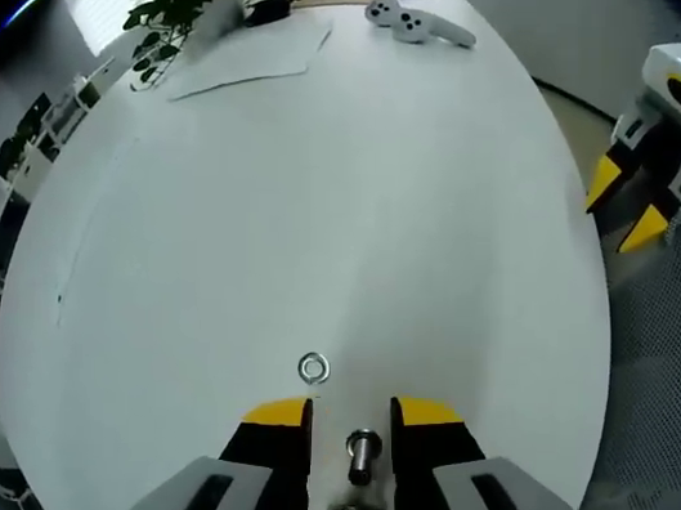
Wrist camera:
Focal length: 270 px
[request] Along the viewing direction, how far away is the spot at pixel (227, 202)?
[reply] 21.5 cm.
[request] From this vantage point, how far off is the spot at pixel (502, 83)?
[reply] 26.2 cm.
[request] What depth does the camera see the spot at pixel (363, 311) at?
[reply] 16.6 cm.
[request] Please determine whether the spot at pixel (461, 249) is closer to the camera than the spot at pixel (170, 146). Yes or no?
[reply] Yes.
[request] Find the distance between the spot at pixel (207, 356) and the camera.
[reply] 16.4 cm.
